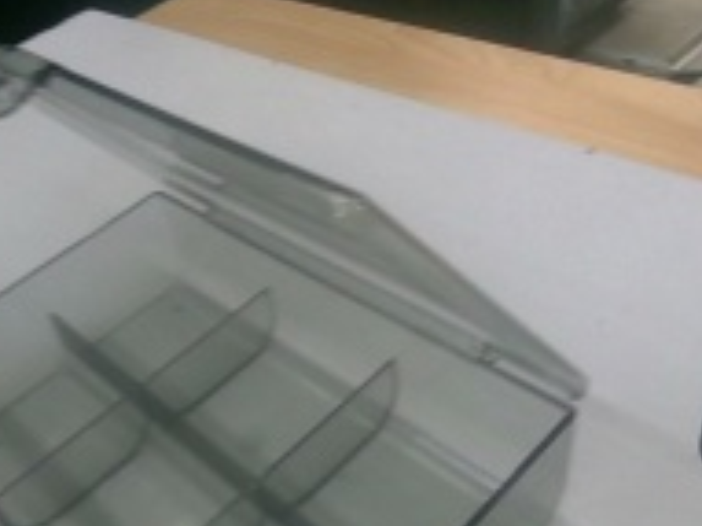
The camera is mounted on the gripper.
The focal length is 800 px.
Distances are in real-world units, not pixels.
Measured point to point, pixel 222,457 and pixel 593,321 are 0.138 m apart.
The range from the camera to pixel 593,321 is 0.291 m.
Pixel 604,75 has a depth from the camera of 0.457 m.
